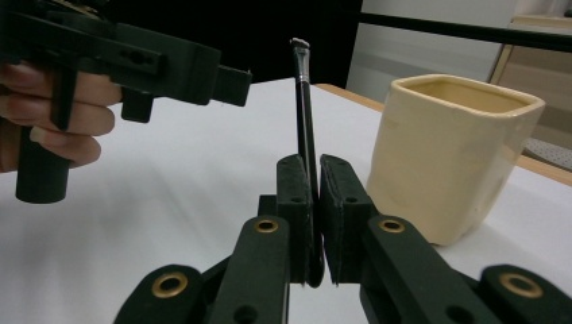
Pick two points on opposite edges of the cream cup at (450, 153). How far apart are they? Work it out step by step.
Physical span ≈ 10.1 cm
Edge pixels: (381, 118), (506, 181)
Span in the image = sqrt((506 - 381)^2 + (181 - 118)^2) = 140 px
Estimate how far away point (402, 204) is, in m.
0.222
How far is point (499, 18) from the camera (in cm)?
111.9
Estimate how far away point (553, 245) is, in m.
0.232
